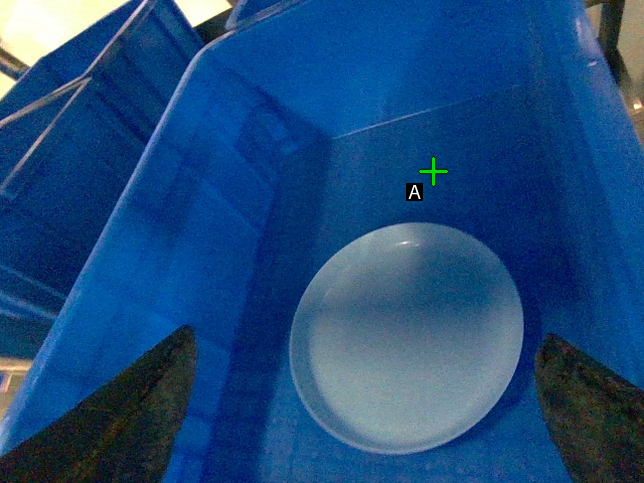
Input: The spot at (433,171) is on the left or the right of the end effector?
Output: Right
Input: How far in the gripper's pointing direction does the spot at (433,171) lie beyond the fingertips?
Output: Roughly 32.2cm
